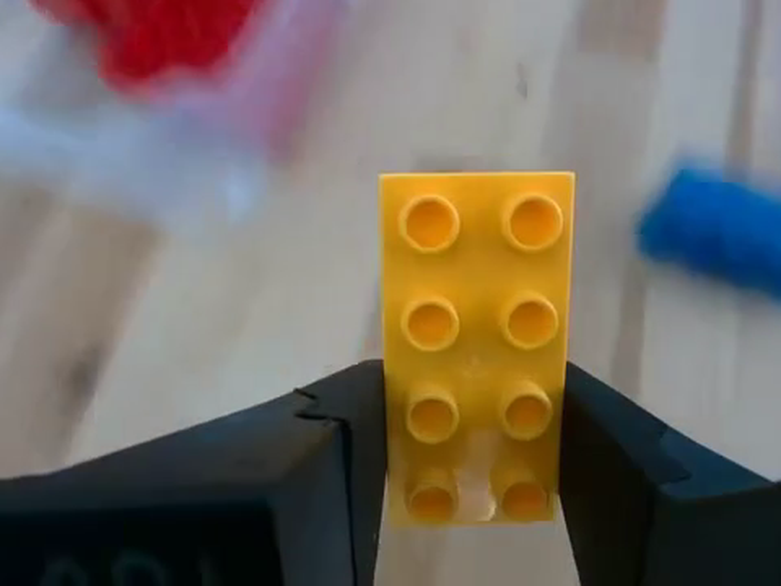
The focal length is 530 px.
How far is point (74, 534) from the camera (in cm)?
3.5
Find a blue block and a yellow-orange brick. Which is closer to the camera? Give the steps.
Blue block: pixel (752, 236), depth ≈ 18.2 cm
Yellow-orange brick: pixel (477, 227), depth ≈ 9.1 cm
Compare the depths: 9.1 < 18.2
Closer to the camera: yellow-orange brick
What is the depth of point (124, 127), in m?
0.223
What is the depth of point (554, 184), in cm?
8.9
